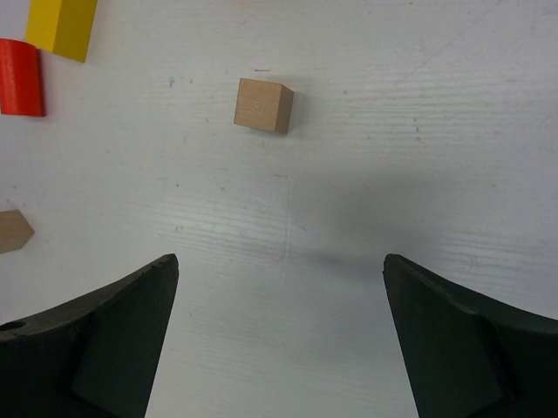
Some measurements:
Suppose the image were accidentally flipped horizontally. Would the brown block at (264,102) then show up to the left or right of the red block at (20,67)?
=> left
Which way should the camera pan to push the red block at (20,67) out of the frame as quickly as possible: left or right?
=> right
